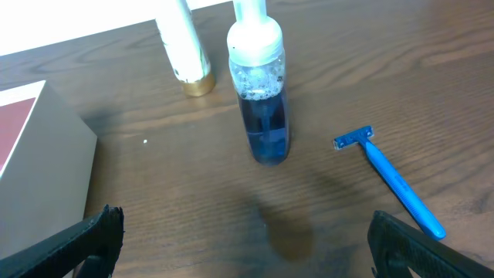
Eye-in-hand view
Is `depth(the blue pump bottle near 262,100) - depth(the white tube)` negative or positive?
Negative.

Which is safer from a crop that removes the bottom part of the photo, the white tube or the blue pump bottle near 262,100?
The white tube.

If the image were flipped so that up becomes down, which side of the blue pump bottle near 262,100 would the white tube be on, left or right?
Left.

If you rotated this photo by 180 degrees, would the blue pump bottle near 262,100 be the higher of the two, compared with the white tube?
Yes.

If a depth cutoff kept only the closer of the white tube and the blue pump bottle near 262,100, would the white tube be kept?
No.

Suppose the white tube stays put and the blue pump bottle near 262,100 gets nudged away from it. Seen from the camera, does the blue pump bottle near 262,100 slide right or left?
Right.

